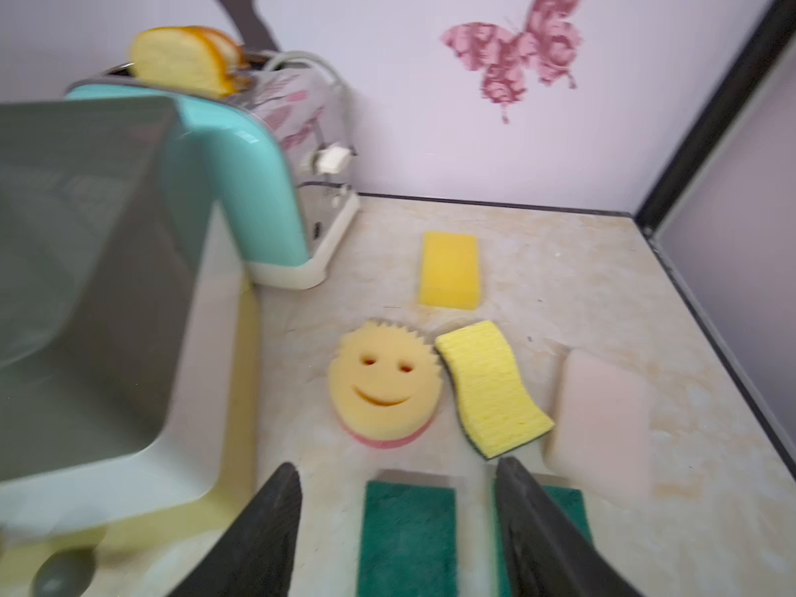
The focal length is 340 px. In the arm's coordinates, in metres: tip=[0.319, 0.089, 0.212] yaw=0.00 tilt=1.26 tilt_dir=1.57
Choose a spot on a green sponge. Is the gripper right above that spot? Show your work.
Green sponge: at (407, 554)
Where the gripper would land: (396, 579)
Offset right in the picture: about 0.007 m
Offset up in the picture: about 0.013 m
Picture right, in the arm's axes = (cos(yaw), sin(yaw)) = (cos(0.00), sin(0.00)) = (1.000, 0.000)
Picture up, in the arm's axes = (-sin(yaw), cos(yaw)) = (0.000, 1.000)
Move = offset right * picture right + offset up * picture up = 0.007 * (1.000, 0.000) + 0.013 * (0.000, 1.000) = (0.007, 0.013) m
New position = tip + move = (0.319, 0.089) + (0.007, 0.013) = (0.326, 0.102) m
Length of the move = sqrt(0.007^2 + 0.013^2) = 0.015 m
Lined up (within 0.02 m)? 0.015 < 0.02, so yes
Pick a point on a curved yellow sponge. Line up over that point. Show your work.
Curved yellow sponge: at (500, 415)
Where the gripper would land: (396, 579)
Offset right in the picture: about 0.090 m
Offset up in the picture: about 0.107 m
Picture right, in the arm's axes = (cos(yaw), sin(yaw)) = (cos(0.00), sin(0.00)) = (1.000, 0.000)
Picture up, in the arm's axes = (-sin(yaw), cos(yaw)) = (0.000, 1.000)
Move = offset right * picture right + offset up * picture up = 0.090 * (1.000, 0.000) + 0.107 * (0.000, 1.000) = (0.090, 0.107) m
New position = tip + move = (0.319, 0.089) + (0.090, 0.107) = (0.409, 0.196) m
Length of the move = sqrt(0.090^2 + 0.107^2) = 0.140 m
Lined up before the move (within 0.02 m)? 0.140 >= 0.02, so no
